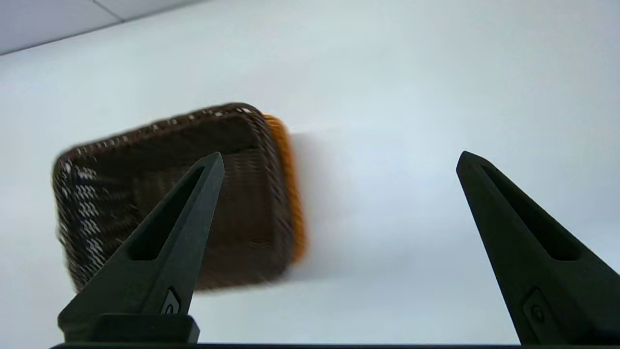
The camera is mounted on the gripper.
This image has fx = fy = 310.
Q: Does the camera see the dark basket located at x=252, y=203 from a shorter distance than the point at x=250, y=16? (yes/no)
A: yes
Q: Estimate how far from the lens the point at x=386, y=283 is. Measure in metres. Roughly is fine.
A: 0.46
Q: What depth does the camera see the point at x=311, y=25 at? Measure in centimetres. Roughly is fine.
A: 53
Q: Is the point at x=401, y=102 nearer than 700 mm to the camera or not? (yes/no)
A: yes
